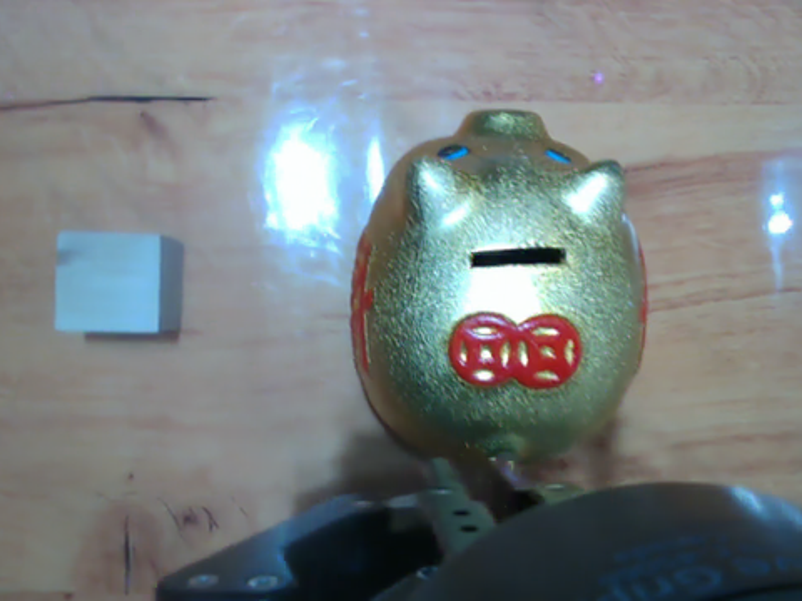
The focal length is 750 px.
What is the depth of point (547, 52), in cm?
41.2
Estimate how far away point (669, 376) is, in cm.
41.4
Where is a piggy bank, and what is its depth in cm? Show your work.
Position in the image: (500, 308)
Edges: (353, 285), (644, 285)
Span in pixels = 644 − 353 = 291 px
True span ≈ 12.3 cm
Distance = focal length × true span / span in pixels = 750 × 12.3 / 291 = 31.7 cm
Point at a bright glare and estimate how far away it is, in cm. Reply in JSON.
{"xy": [782, 222], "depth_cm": 41.1}
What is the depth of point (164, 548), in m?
0.42
